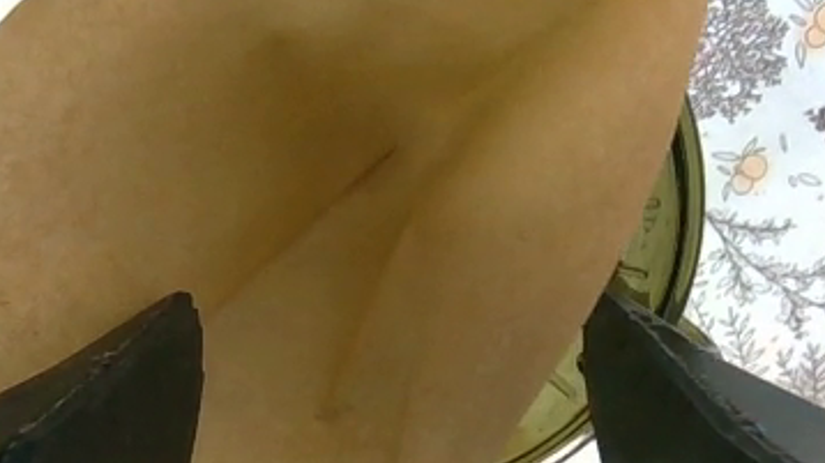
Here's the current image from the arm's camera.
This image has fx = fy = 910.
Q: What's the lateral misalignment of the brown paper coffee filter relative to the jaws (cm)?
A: Probably 0.5 centimetres to the left.
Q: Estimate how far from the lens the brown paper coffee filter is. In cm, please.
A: 13.2 centimetres or so.
